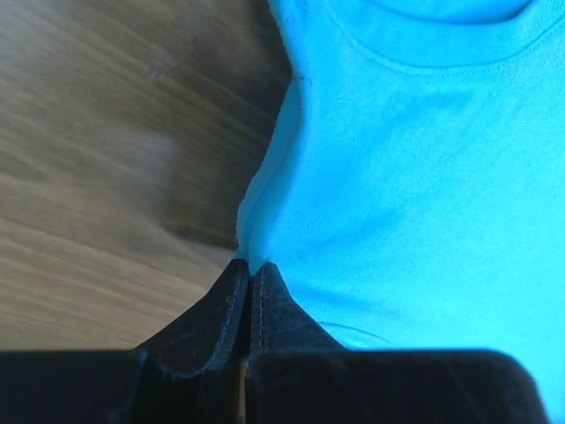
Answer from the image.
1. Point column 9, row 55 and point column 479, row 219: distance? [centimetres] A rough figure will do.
around 23 centimetres
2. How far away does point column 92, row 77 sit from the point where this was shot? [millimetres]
around 147 millimetres
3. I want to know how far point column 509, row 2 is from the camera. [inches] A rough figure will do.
around 7 inches
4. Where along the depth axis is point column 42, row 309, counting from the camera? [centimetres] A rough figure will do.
around 20 centimetres
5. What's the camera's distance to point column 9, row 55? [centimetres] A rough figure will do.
around 14 centimetres
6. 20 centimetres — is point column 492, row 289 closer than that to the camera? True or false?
false
